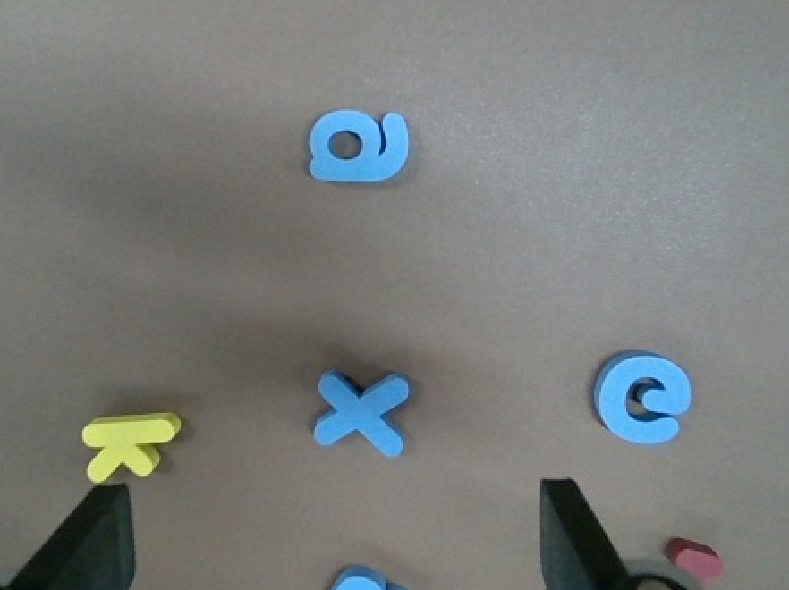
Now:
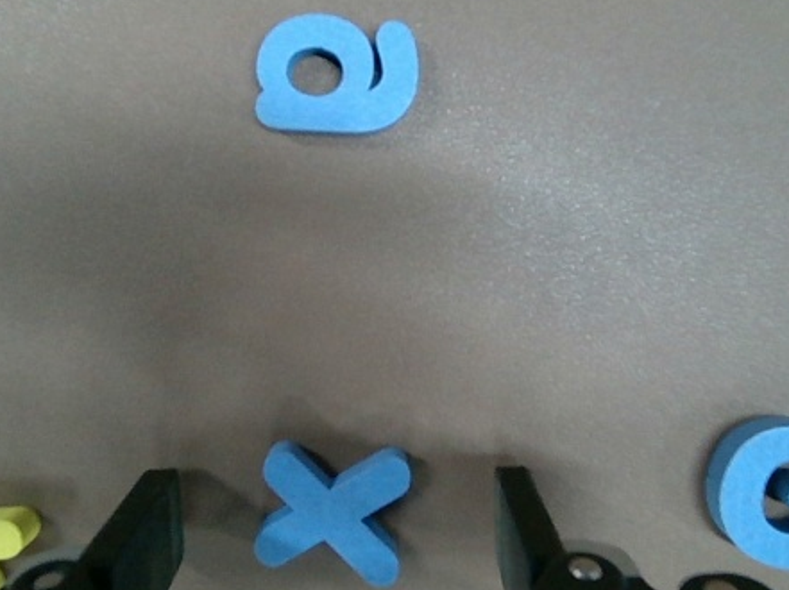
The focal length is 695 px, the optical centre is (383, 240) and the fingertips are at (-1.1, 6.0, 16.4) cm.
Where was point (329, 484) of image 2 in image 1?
[359, 395]
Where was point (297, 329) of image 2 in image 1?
[337, 300]
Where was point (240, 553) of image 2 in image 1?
[305, 436]
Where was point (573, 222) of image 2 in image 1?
[508, 232]
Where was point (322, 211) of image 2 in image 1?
[351, 228]
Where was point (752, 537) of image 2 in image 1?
[620, 425]
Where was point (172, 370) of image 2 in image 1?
[261, 326]
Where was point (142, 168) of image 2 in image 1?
[241, 202]
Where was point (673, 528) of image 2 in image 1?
[574, 421]
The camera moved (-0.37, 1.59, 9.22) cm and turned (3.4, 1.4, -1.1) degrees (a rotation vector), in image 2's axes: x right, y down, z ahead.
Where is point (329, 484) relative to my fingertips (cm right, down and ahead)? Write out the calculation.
Match in image 1: (359, 395)
Lens distortion: small
With the camera's turn undone = (359, 395) rotated by (-3.4, -1.4, 1.1) degrees = (338, 438)
Disparity in y = 438 - 484 = -46 px
Pixels from centre = 438 - 240 = 198 px
Depth = (focal length * move down - pixels from centre * move ahead) / disparity = (695 * 1.59 - 198 * 9.22) / (-46) = (1105.05 - 1825.56) / (-46) = -720.51 / (-46) = 15.7 cm
Right of the camera = (x - centre x) * depth / focal length = (329 - 383) * 15.7 / 695 = -1.2 cm
Down from the camera = (y - centre y) * depth / focal length = (484 - 240) * 15.7 / 695 = 5.5 cm
Offset = (right, down, depth) - fingertips = (-1.2, 5.5, 15.7) - (-1.1, 6.0, 16.4) = (-0.1, -0.5, -0.7) cm
Between the fingers? yes
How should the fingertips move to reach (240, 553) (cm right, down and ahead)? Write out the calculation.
Match in image 1: (305, 436)
Lens distortion: small
With the camera's turn undone = (305, 436) rotated by (-3.4, -1.4, 1.1) degrees = (282, 480)
Disparity in y = 480 - 553 = -73 px
Pixels from centre = 480 - 240 = 240 px
Depth = (focal length * move down - pixels from centre * move ahead) / disparity = (695 * 1.59 - 240 * 9.22) / (-73) = (1105.05 - 2212.8) / (-73) = -1107.75 / (-73) = 15.2 cm
Right of the camera = (x - centre x) * depth / focal length = (240 - 383) * 15.2 / 695 = -3.1 cm
Down from the camera = (y - centre y) * depth / focal length = (553 - 240) * 15.2 / 695 = 6.8 cm
Offset = (right, down, depth) - fingertips = (-3.1, 6.8, 15.2) - (-1.1, 6.0, 16.4) = (-2.0, 0.8, -1.2) cm
Between the fingers? maybe
